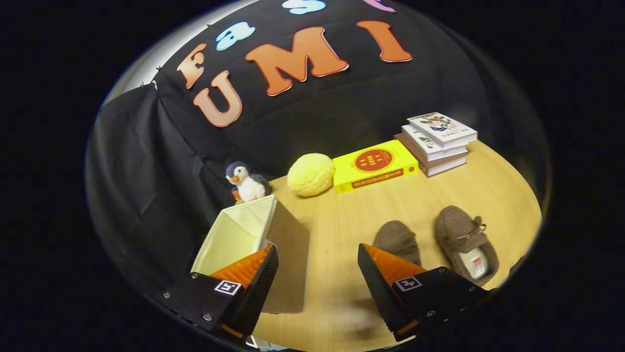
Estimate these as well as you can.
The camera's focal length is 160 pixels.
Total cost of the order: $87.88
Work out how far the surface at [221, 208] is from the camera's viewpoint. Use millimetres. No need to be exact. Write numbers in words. nine hundred thirty-eight millimetres
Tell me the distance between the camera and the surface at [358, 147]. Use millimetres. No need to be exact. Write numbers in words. six hundred ninety-seven millimetres
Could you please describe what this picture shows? A fisheye view from a gripper with orange-and-black fingers shows a wooden table holding a pair of brown shoes, a stack of books, a yellow box, a fluffy yellow ball, a plush penguin and an open bin, with large letters on a black cloth behind.
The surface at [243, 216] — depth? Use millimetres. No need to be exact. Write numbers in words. three hundred sixty-seven millimetres
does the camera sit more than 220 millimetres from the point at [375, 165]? yes
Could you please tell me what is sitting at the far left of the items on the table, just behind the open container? It is a small plush penguin.
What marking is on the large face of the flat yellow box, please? A red round design
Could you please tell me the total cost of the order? The total cost of the order is $87.88.
